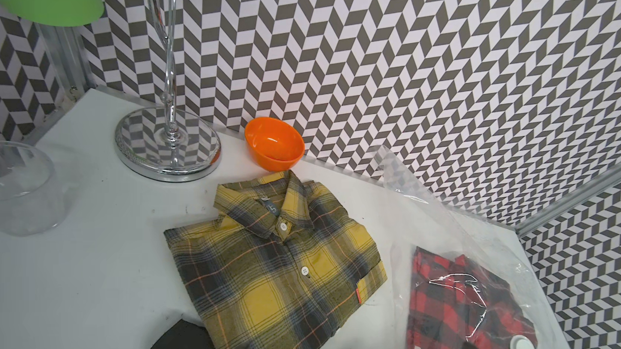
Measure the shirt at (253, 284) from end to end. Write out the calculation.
Physical size ≈ 27.6 cm
Edge pixels: (205, 326), (343, 207)
Size in pixels = √((343 − 205)² + (326 − 207)²) = 182 px
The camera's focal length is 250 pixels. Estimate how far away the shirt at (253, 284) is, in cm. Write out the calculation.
Depth = focal length × physical size / size in pixels = 250 × 27.6 / 182 = 37.9 cm
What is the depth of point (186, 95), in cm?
46.7
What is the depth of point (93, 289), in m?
0.296
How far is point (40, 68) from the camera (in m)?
0.376
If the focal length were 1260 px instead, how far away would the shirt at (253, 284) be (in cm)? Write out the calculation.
Depth = focal length × physical size / size in pixels = 1260 × 27.6 / 182 = 191.1 cm
